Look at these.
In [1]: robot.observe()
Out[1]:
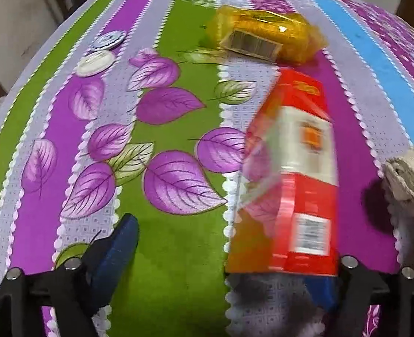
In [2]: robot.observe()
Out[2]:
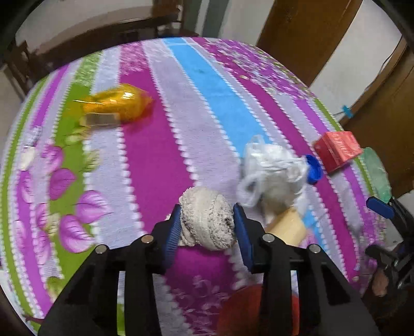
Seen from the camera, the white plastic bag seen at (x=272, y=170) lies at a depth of 115 mm.
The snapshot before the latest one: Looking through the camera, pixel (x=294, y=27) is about 155 mm away.
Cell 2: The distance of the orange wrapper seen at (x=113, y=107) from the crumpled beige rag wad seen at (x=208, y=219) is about 152 mm.
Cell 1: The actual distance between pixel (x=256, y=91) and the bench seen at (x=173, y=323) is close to 162 mm.
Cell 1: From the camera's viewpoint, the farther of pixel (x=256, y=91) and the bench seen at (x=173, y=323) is pixel (x=256, y=91).
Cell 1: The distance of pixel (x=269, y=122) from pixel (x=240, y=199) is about 42 mm.
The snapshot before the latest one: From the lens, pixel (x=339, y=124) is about 149 mm away.
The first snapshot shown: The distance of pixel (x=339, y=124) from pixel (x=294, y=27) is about 90 mm.
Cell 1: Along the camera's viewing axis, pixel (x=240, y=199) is 119 mm out.
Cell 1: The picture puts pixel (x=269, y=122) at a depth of 104 mm.
